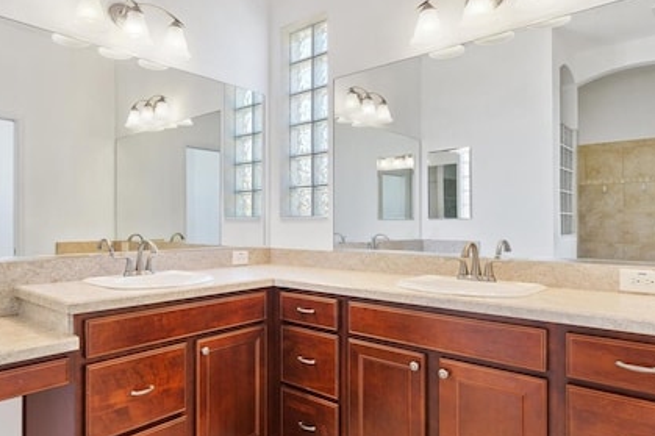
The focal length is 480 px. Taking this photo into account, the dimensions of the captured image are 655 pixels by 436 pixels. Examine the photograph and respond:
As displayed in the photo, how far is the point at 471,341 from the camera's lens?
5.70 ft

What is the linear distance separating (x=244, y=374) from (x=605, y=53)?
203 cm

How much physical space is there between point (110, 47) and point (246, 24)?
1.02 m

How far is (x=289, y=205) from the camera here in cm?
308

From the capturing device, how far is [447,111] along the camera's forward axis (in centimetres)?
248

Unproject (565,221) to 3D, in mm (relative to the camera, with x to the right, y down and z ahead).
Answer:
(979, 16, 2151)

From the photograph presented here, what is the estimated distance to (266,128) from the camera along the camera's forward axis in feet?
10.2

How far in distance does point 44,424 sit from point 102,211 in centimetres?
97

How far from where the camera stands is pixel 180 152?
8.54 feet

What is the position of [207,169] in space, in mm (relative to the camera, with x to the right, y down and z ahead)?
(-727, -289, 2775)

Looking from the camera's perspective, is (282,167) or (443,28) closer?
(443,28)

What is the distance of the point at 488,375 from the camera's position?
1702mm

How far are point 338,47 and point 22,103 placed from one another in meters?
1.74

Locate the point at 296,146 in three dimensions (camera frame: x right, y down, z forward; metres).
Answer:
(-0.21, -0.46, 3.07)

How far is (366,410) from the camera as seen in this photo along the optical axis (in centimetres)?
199

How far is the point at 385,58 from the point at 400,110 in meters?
0.31

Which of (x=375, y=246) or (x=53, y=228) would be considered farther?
(x=375, y=246)

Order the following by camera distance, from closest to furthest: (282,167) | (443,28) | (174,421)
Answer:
(174,421) → (443,28) → (282,167)

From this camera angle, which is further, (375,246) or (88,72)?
(375,246)

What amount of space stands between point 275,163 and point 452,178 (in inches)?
45.6

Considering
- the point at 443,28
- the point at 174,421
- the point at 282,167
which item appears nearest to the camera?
the point at 174,421

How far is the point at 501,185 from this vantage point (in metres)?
2.33

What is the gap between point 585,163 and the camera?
213 centimetres
